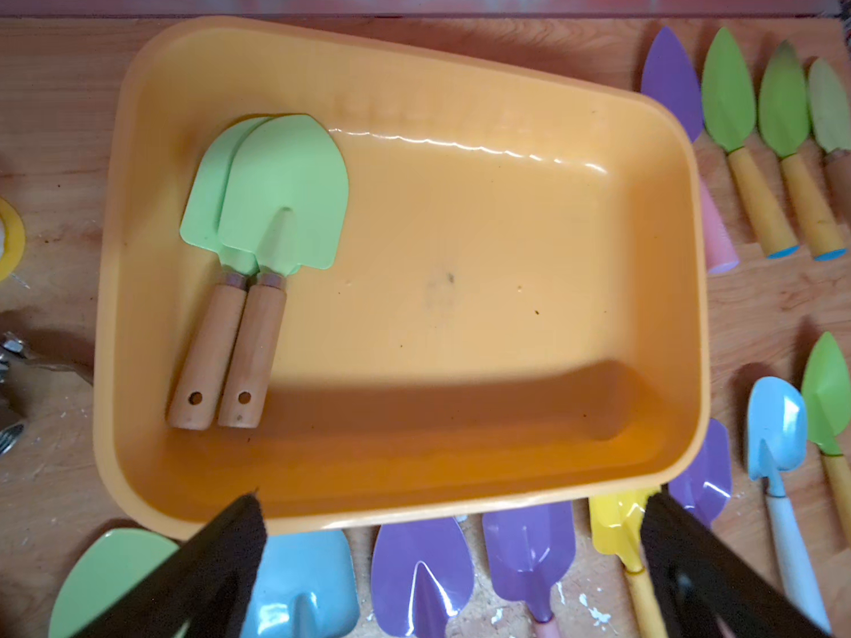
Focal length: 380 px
Left or right of the claw is the handles?
left
Are the gripper fingertips closer than 10 centimeters to the shallow yellow-orange plastic storage box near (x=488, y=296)? Reply YES or NO.
NO
find the forward offset of the handles from the fingertips along the tool axis
In cm, please.
12.6
